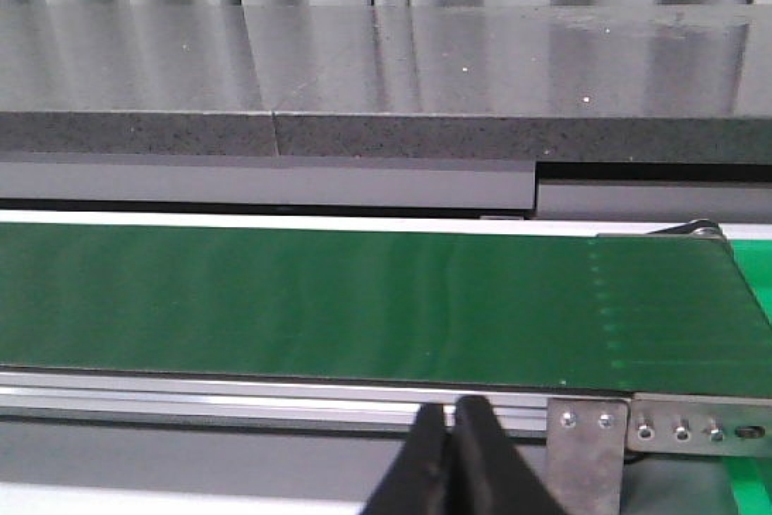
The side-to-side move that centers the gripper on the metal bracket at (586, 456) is 6 cm to the right.
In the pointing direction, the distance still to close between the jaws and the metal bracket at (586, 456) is 16 cm.
